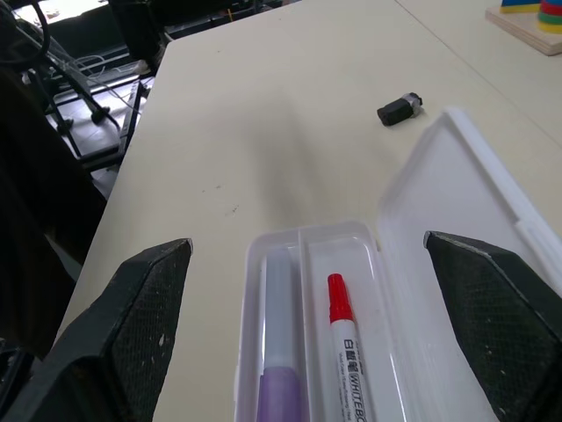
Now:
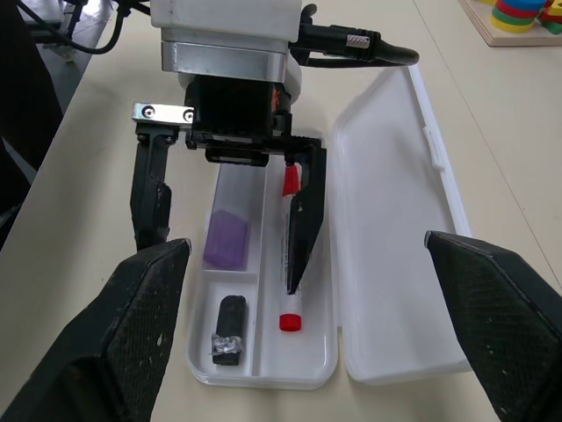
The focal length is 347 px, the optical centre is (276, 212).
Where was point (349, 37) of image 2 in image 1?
moved
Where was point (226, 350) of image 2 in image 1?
out of view
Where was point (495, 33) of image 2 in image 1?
[552, 40]
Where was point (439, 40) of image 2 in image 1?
[481, 67]
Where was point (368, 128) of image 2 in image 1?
[423, 210]
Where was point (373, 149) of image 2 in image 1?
hidden
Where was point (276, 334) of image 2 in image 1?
out of view
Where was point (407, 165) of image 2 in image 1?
hidden
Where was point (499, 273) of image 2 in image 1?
on the gripper
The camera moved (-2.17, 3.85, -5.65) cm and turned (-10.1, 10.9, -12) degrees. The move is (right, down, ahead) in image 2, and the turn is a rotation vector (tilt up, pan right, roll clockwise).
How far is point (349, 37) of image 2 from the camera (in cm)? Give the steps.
In image 1: it moved, so can't triangulate
Depth ≈ 15.6 cm
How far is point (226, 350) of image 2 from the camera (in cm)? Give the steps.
In image 1: out of view, so can't triangulate
Depth ≈ 19.6 cm
